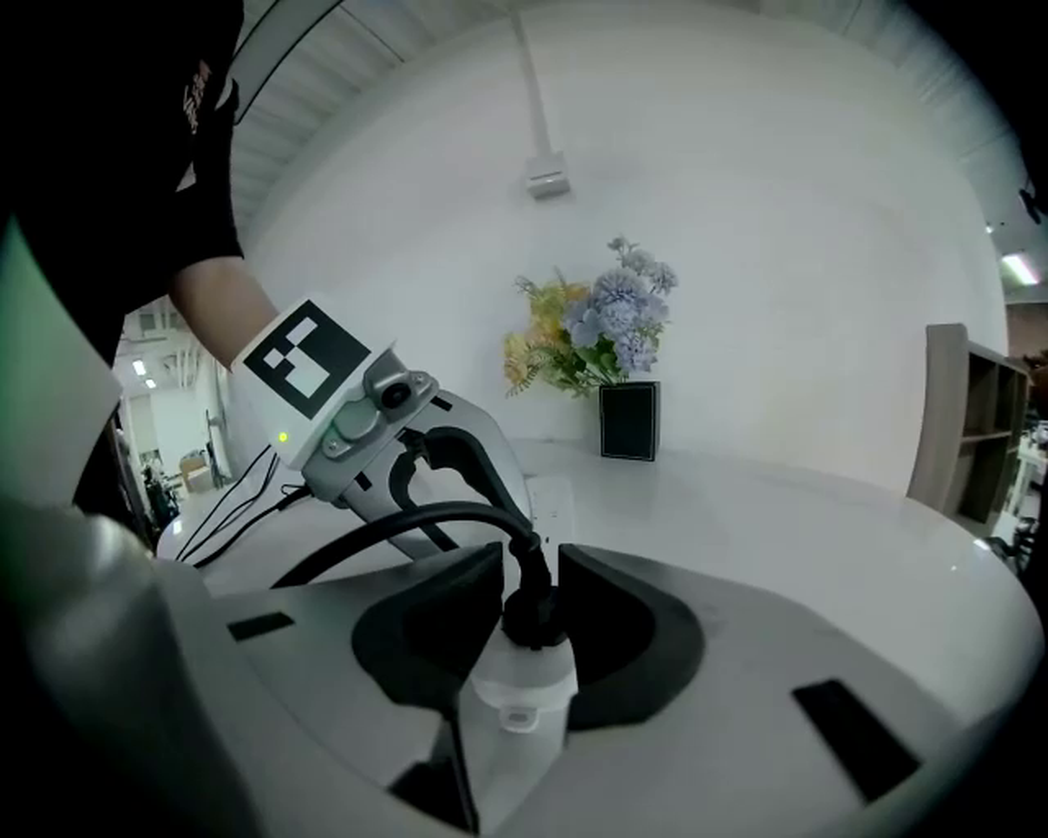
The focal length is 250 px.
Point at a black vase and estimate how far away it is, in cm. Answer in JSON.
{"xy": [626, 421], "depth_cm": 37.3}
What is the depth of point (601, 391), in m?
0.382
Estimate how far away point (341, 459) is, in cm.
12.6
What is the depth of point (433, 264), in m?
0.556
